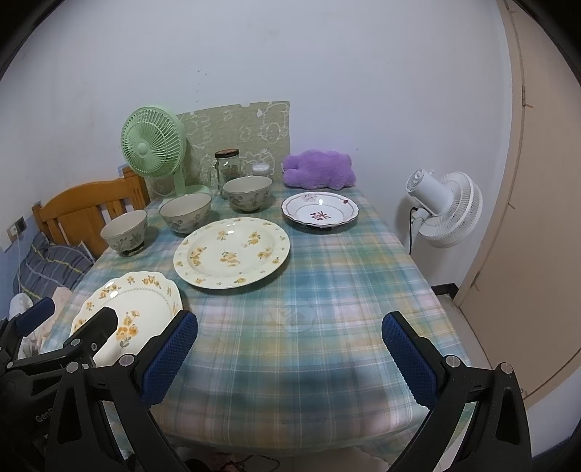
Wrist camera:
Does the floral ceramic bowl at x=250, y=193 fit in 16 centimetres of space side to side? Yes.
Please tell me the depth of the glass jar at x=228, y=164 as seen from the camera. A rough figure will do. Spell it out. Fifty-eight centimetres.
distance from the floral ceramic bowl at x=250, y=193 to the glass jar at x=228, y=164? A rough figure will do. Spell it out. Seventeen centimetres.
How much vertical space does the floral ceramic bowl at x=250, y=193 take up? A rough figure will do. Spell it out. Seven centimetres.
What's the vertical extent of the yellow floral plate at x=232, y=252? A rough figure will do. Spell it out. Three centimetres.
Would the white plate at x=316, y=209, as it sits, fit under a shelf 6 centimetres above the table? Yes.
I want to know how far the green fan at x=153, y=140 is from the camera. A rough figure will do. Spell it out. Forty-three centimetres.
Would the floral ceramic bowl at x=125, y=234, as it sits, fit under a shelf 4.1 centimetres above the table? No.
